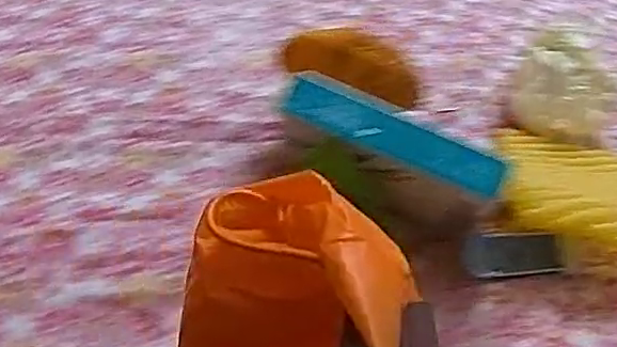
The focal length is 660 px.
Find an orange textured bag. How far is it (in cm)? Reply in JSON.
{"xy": [278, 298], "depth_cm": 12.1}
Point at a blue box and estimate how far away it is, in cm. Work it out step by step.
Pixel: (396, 136)
Endpoints: (279, 104), (491, 203)
Size in the image = √((491 − 279)² + (203 − 104)²) = 234 px
Real size ≈ 8.5 cm
Distance from the camera = focal length × real size / size in the image = 660 × 8.5 / 234 = 24.0 cm
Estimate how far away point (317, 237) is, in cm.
12.2
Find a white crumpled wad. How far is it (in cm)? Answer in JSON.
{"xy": [560, 84], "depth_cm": 32.0}
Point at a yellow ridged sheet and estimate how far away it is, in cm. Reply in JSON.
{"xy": [586, 205], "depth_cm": 26.2}
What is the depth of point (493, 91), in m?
0.362
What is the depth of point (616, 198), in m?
0.275
